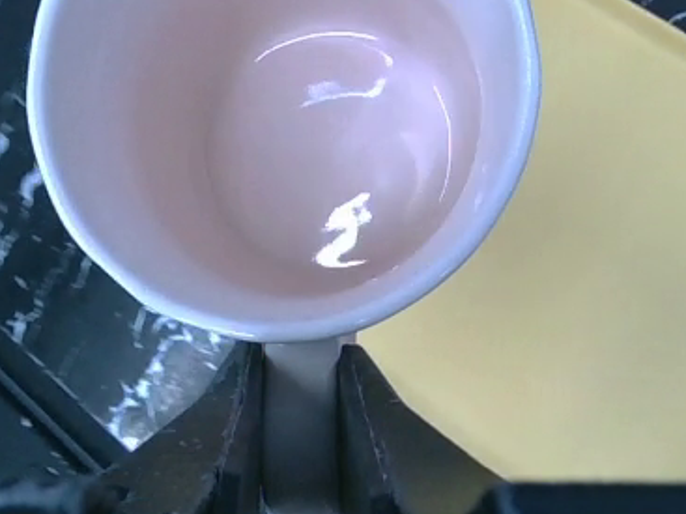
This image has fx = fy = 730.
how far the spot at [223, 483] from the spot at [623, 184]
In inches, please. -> 12.1in
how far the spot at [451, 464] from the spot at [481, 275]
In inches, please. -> 10.7in
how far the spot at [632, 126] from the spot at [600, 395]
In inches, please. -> 4.9in
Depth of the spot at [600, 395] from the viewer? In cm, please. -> 33.6cm
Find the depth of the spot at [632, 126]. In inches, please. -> 13.6in
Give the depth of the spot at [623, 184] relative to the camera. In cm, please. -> 34.4cm
